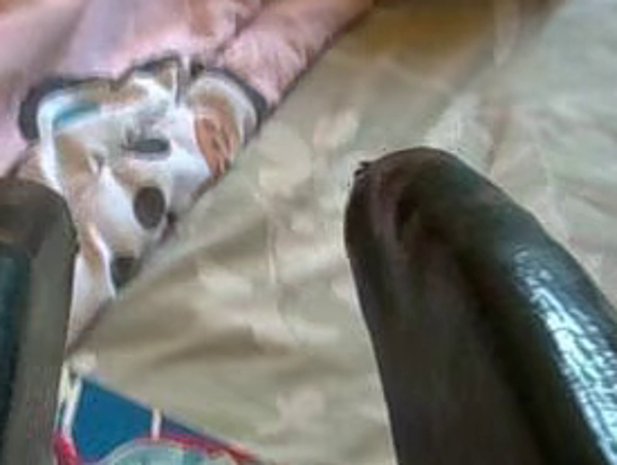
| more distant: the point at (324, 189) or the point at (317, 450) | The point at (324, 189) |
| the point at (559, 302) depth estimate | 6.9 centimeters |
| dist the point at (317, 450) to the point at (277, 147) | 17.2 centimeters |
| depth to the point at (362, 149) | 48.0 centimeters |
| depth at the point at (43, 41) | 45.5 centimeters |
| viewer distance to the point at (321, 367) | 39.4 centimeters |
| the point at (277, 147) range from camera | 47.3 centimeters |
